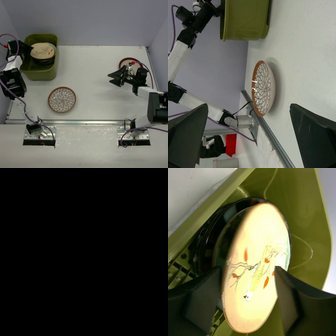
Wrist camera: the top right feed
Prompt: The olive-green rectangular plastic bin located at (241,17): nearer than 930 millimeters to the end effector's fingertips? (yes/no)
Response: yes

